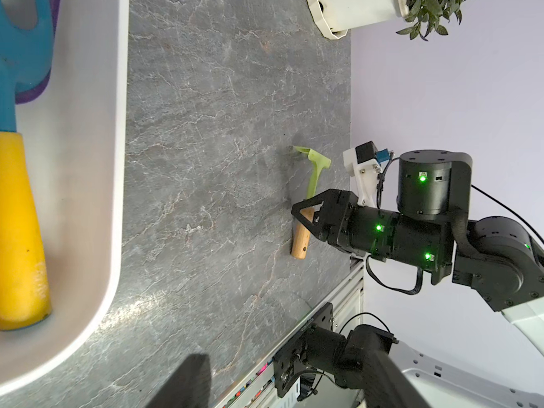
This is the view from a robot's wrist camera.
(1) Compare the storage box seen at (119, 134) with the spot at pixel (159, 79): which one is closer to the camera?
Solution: The storage box seen at (119, 134)
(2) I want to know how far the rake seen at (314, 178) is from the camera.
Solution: 43.3 centimetres
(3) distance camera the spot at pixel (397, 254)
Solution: 30.2 centimetres
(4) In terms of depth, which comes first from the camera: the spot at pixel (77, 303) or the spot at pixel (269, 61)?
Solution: The spot at pixel (77, 303)
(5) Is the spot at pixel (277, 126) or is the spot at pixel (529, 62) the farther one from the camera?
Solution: The spot at pixel (529, 62)
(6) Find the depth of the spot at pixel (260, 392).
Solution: 40.6 centimetres
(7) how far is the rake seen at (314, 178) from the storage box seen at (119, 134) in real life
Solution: 30.7 centimetres
